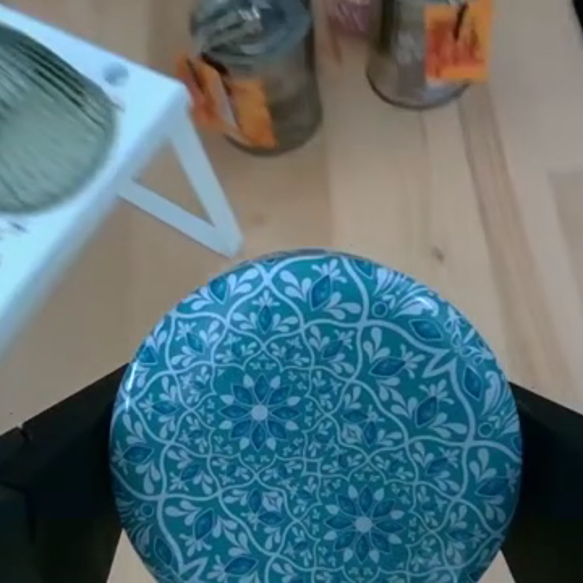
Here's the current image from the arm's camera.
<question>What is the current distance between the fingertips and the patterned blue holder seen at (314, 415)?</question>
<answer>~36 mm.</answer>
